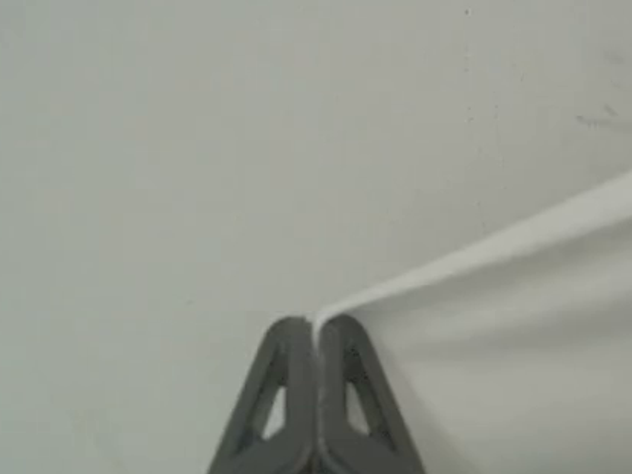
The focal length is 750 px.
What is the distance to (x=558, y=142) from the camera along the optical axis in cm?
30.2

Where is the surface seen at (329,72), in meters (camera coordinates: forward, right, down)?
(0.300, 0.005, -0.065)

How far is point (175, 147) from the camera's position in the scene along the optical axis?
0.305m

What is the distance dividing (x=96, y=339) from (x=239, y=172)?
9.6cm

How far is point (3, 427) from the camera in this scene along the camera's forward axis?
0.343 m

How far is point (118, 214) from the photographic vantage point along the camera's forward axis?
1.023ft

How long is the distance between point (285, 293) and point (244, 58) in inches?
3.87

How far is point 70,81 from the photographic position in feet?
0.985

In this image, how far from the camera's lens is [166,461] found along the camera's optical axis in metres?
0.352

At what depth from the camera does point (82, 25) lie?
0.973 feet

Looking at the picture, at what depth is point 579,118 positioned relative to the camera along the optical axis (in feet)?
0.983

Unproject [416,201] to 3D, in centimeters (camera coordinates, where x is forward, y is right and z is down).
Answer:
(30.8, 4.1, -1.4)

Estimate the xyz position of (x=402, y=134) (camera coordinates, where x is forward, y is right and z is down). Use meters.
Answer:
(0.304, 0.035, -0.041)

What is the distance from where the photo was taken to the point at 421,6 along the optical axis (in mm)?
296

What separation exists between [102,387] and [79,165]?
0.100 meters

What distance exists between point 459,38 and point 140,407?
210mm

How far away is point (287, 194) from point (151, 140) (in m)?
0.058

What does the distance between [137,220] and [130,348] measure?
0.190ft
